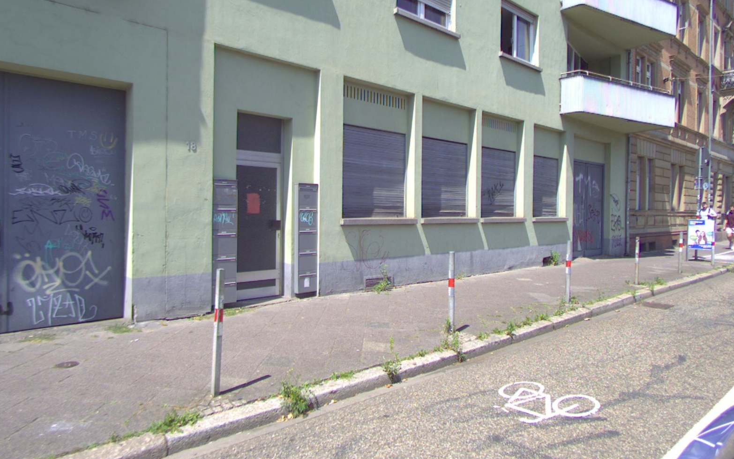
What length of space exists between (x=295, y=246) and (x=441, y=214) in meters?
3.73

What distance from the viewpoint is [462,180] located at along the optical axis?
1031 cm

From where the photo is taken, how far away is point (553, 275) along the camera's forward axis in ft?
34.5

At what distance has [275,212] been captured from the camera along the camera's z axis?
7214mm

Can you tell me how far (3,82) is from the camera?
4.70 metres

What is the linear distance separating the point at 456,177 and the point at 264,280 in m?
4.99

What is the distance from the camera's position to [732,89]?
81.1ft

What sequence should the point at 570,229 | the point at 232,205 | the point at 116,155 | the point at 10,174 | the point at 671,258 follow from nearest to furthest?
1. the point at 10,174
2. the point at 116,155
3. the point at 232,205
4. the point at 570,229
5. the point at 671,258

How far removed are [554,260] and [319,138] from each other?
8242 millimetres

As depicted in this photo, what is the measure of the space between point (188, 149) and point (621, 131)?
14600mm

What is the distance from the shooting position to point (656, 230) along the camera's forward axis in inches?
714

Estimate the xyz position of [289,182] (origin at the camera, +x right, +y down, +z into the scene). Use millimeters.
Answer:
(-1222, -714, 7234)

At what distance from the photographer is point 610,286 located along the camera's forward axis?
9.16 meters

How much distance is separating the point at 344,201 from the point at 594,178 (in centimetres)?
1010

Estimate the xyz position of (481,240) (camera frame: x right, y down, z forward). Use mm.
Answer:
(2491, 226, 10463)

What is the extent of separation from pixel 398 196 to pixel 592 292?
376cm

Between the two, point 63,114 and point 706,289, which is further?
point 706,289

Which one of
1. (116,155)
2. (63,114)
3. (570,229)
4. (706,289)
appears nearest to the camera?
(63,114)

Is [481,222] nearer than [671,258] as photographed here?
Yes

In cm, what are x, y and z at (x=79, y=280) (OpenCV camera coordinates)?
(-342, 59, 535)

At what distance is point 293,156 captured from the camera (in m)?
7.15

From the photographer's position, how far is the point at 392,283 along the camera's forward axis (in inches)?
337

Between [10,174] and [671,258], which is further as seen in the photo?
[671,258]
